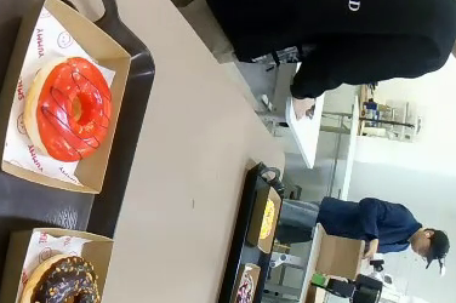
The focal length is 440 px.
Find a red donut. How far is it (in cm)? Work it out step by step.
Pixel: (68, 107)
Opposite edges: (67, 59), (67, 160)
Size in the image = 160 - 59 = 101 px
Actual size ≈ 8.7 cm
Depth = focal length × actual size / size in the image = 440 × 8.7 / 101 = 37.9 cm
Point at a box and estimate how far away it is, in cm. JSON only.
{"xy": [11, 152], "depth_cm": 33.7}
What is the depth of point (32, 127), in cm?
33.6
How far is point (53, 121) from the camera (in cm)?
34.9
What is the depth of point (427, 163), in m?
4.305
